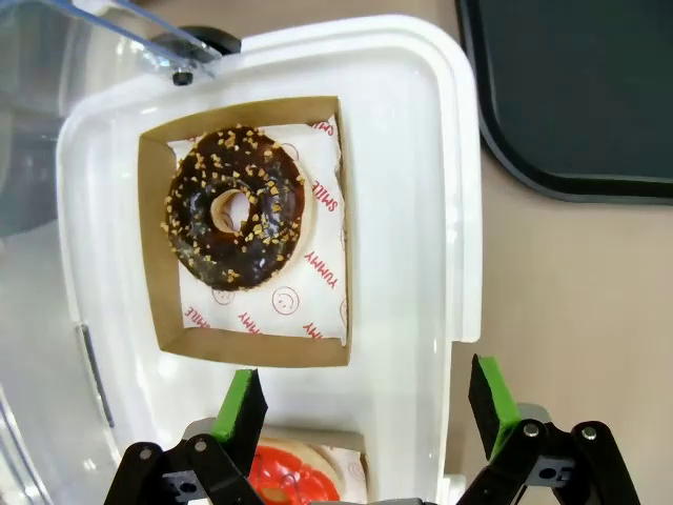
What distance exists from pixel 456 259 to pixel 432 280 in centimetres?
2.2

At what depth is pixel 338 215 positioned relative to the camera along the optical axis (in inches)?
8.72

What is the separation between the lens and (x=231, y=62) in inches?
7.82

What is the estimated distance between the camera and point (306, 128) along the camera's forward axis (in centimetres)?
21.4

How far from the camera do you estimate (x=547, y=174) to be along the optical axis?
189 mm

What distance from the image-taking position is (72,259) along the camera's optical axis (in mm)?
259

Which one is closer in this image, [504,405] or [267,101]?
[504,405]

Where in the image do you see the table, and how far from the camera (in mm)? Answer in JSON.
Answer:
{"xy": [567, 295], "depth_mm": 197}

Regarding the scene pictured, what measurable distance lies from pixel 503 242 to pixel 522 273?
2.1 cm

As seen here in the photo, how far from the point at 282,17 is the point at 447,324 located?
0.213m

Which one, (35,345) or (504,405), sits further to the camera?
(35,345)

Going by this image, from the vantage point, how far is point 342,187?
0.682 feet

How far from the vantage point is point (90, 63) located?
0.811ft

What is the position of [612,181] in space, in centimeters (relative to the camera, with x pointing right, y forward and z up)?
(16.3, 18.0, 4.5)

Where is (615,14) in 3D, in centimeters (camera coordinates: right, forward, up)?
(18.0, 15.9, 15.7)

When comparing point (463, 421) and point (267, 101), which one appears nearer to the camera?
point (267, 101)

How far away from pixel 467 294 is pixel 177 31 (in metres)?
0.198

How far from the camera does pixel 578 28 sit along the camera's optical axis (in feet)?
0.551
